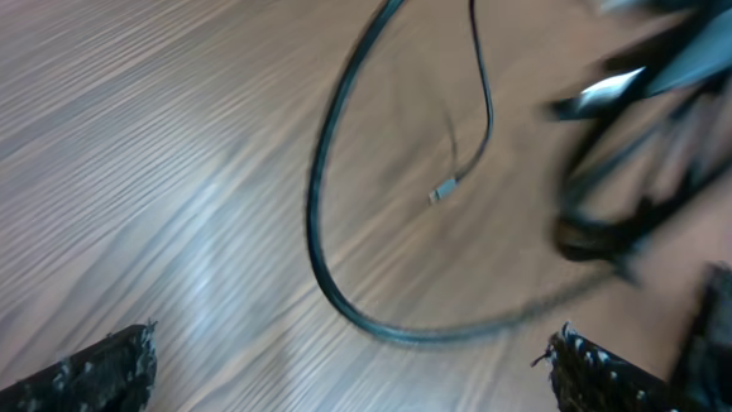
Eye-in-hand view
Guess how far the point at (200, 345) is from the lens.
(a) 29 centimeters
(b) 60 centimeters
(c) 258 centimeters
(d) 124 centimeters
(a) 29 centimeters
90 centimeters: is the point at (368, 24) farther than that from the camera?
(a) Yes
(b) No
(b) No
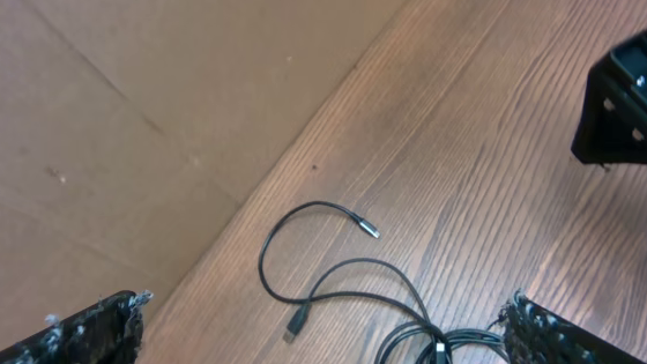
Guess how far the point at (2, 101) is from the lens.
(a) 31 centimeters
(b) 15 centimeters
(a) 31 centimeters
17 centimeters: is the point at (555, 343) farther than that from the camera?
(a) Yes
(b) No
(b) No
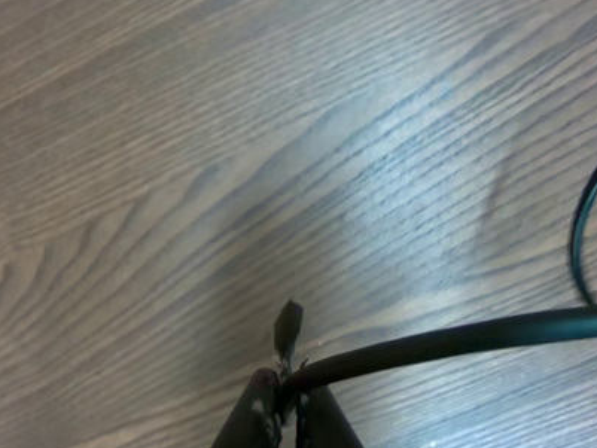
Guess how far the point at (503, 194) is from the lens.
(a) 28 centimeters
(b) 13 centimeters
(a) 28 centimeters
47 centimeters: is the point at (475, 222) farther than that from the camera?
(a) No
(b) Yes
(a) No
